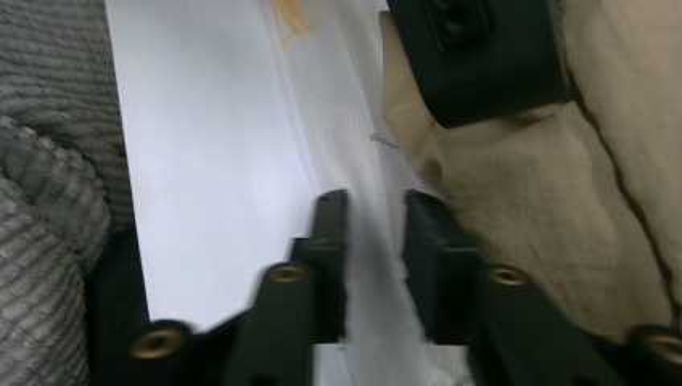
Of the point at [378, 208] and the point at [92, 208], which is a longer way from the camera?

the point at [92, 208]

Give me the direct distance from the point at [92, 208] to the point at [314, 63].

roughly 10.7 centimeters

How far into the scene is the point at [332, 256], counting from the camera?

roughly 7.1 centimeters

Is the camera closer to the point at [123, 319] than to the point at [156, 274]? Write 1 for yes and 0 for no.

0

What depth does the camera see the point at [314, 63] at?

roughly 13.1 centimeters

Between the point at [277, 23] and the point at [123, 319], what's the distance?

roughly 15.1 centimeters

